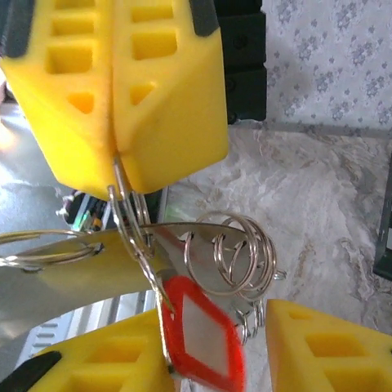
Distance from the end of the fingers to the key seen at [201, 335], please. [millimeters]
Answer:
roughly 21 millimeters
